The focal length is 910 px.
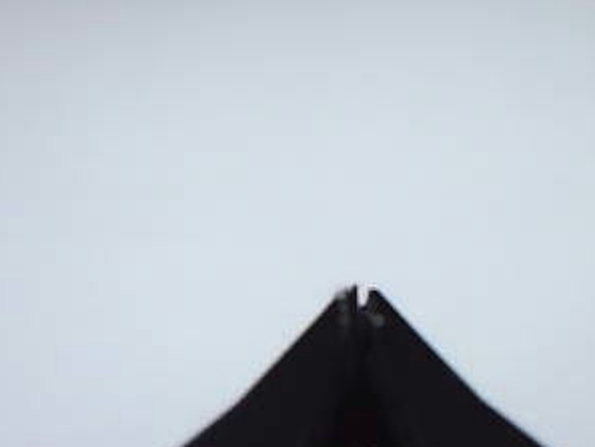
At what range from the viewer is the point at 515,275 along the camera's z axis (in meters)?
0.277

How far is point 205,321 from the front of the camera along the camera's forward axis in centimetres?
26.8

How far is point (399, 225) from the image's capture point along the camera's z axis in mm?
295

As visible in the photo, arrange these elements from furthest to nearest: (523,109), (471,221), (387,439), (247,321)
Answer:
(523,109) → (471,221) → (247,321) → (387,439)

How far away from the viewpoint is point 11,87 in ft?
1.162

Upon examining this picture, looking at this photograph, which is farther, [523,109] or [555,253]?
[523,109]

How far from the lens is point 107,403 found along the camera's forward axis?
249 mm

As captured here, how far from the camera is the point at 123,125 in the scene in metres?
0.336

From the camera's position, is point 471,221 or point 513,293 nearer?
point 513,293

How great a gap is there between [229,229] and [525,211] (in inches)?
3.84

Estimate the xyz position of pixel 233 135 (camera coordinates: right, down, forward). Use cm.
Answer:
(-2.3, -3.2, 33.1)

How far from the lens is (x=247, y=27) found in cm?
38.5

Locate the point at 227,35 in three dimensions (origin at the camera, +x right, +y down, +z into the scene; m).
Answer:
(-0.030, -0.080, 0.381)

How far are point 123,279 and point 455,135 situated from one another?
5.10 inches

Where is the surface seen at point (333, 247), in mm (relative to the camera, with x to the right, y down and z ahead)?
(11, 8, 288)

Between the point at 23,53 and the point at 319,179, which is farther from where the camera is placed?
the point at 23,53

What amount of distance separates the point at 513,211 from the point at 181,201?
0.362 feet

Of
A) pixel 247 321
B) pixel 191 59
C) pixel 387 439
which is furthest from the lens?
pixel 191 59

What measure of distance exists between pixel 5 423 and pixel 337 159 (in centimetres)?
13.7

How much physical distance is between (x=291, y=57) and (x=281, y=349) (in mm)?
149

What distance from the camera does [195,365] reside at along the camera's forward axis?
10.10 inches

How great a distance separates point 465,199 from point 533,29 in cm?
11.9

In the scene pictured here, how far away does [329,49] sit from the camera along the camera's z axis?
37.2 cm
